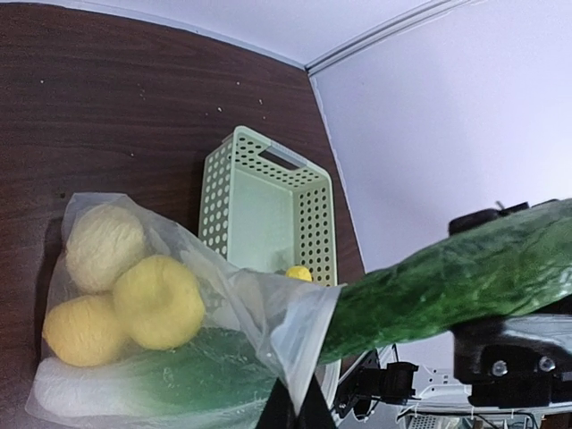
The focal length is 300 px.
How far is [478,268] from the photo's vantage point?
72 mm

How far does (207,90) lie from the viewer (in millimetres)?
446

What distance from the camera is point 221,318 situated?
0.215 meters

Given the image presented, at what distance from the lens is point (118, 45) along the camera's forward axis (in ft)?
1.069

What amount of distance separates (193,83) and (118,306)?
1.194 ft

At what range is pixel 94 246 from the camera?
8.20 inches

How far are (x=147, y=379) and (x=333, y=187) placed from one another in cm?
57.8

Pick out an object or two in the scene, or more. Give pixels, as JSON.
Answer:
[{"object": "zipper", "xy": [268, 279]}]

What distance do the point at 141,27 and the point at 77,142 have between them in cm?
22.8

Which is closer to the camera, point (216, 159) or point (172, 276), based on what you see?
point (172, 276)

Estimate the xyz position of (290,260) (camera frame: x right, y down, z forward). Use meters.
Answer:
(-0.005, 0.063, 0.512)

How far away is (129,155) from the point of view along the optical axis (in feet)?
1.070

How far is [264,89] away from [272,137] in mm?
109

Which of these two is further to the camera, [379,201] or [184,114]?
[379,201]

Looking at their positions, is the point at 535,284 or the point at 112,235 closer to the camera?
the point at 535,284

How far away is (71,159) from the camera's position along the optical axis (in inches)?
10.55

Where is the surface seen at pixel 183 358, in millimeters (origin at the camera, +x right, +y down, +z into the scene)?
(-84, 103, 203)

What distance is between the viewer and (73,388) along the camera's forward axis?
17.1 centimetres
